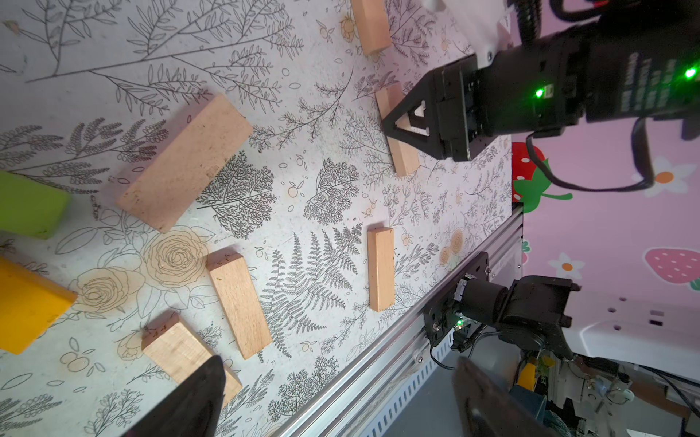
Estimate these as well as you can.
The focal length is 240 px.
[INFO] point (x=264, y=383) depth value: 8.6 inches
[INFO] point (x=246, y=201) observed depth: 7.5 inches
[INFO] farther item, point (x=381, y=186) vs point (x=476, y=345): point (x=476, y=345)
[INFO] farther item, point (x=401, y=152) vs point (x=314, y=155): point (x=401, y=152)
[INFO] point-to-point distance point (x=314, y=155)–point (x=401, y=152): 4.1 inches
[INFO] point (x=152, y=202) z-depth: 5.7 inches
